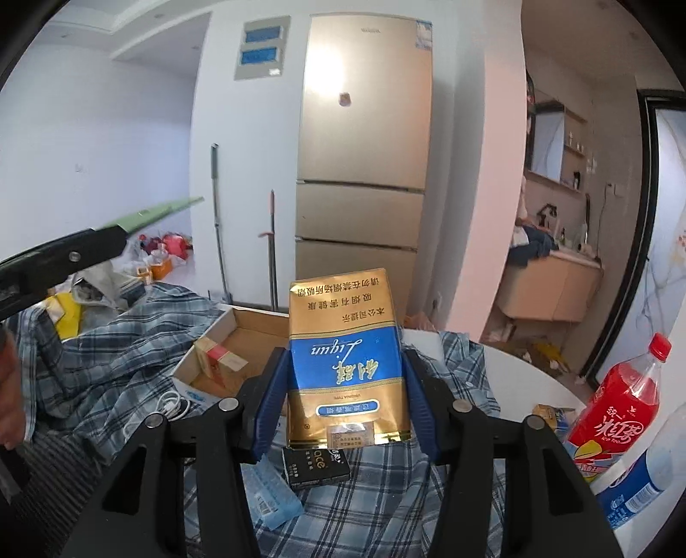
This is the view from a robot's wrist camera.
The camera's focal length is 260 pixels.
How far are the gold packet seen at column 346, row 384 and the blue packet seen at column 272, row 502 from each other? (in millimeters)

178

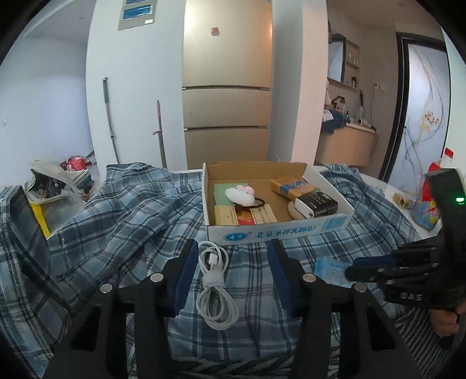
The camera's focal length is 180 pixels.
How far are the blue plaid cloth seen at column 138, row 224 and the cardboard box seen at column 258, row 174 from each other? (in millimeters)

263

